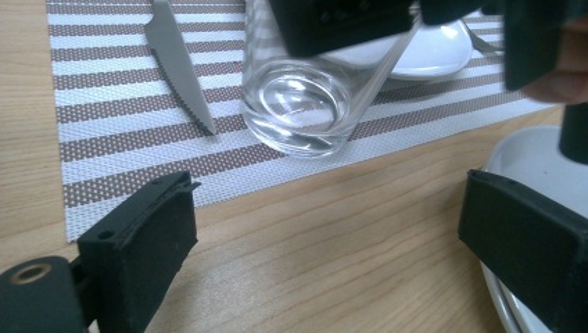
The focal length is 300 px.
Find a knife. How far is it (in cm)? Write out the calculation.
Pixel: (162, 31)
Endpoints: (164, 74), (191, 63)
Size in the image = sqrt((191 - 164)^2 + (74 - 63)^2) = 29 px
Real size ≈ 1.7 cm
Distance = focal length * real size / size in the image = 300 * 1.7 / 29 = 17.6 cm
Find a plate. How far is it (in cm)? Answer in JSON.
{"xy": [527, 160], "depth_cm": 17.3}
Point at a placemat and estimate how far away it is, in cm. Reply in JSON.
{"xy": [131, 140], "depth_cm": 13.8}
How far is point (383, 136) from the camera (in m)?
0.182
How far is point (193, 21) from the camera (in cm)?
20.6
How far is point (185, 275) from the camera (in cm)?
11.0
